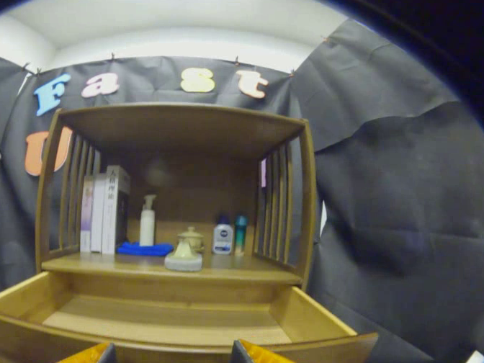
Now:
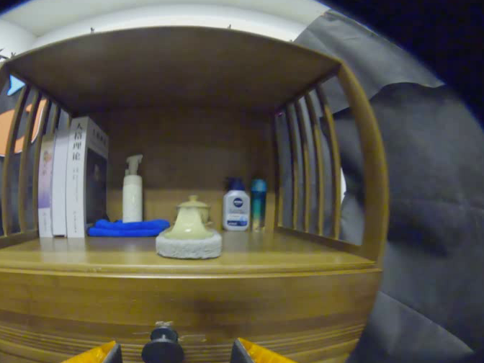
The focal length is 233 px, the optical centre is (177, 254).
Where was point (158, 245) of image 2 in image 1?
[166, 262]
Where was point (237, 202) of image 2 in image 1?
[223, 233]
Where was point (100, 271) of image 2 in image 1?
[133, 275]
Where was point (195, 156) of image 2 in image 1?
[195, 196]
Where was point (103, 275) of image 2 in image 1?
[135, 276]
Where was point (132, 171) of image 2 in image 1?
[147, 207]
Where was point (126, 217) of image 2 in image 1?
[142, 241]
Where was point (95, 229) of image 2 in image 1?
[121, 249]
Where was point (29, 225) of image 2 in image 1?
[73, 242]
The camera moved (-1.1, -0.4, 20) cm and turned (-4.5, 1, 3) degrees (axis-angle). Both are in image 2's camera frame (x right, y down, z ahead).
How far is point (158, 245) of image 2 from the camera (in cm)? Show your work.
Match in image 1: (166, 262)
Lens distortion: small
Without the rotation = (166, 262) rotated by (4.5, -1, -3) degrees = (162, 244)
Disparity in x = 162 - 158 = 4 px, too small to triangulate
Estimated depth ≈ 24.7 cm
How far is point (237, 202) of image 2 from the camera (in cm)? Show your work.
Match in image 1: (223, 233)
Lens distortion: too large to triangulate
Estimated depth ≈ 50.2 cm
